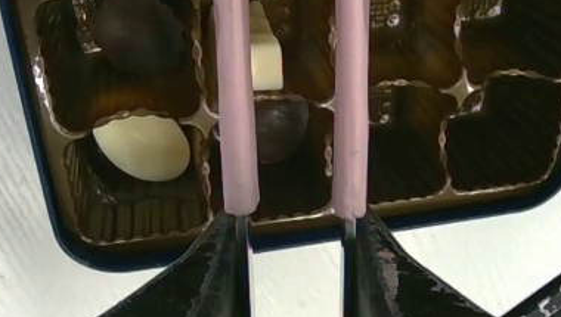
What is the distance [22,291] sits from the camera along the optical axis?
25.5 centimetres

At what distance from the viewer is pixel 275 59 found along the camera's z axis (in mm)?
197

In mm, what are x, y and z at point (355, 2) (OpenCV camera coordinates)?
(14, -28, 114)

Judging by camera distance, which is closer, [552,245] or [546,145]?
[546,145]

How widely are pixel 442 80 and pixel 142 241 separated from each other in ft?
0.396

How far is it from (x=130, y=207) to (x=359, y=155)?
0.109 meters

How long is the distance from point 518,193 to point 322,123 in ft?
0.269

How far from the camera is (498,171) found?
23.8cm

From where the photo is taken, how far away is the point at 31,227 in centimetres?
25.2

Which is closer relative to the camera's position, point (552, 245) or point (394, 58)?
point (394, 58)

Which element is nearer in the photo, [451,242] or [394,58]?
[394,58]

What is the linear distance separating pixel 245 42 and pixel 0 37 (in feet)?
0.513

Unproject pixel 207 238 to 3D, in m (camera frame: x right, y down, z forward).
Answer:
(-0.014, 0.015, 0.122)

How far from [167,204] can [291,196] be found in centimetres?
4.1

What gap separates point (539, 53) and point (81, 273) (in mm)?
196

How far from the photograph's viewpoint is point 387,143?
24.3cm

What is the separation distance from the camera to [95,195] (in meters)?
0.204

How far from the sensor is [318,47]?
8.20 inches

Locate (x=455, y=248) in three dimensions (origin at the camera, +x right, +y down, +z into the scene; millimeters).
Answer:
(85, 43, 307)

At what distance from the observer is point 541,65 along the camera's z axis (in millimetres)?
228

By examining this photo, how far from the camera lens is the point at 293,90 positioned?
8.14 inches
